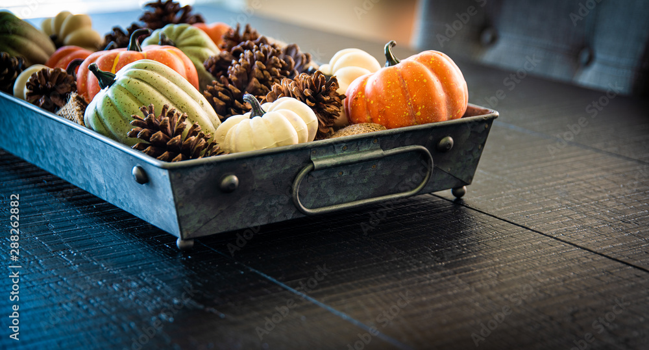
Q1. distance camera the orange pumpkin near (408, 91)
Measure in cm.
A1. 63.1

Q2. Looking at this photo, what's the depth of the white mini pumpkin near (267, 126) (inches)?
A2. 23.0

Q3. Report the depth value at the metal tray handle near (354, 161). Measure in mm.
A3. 583

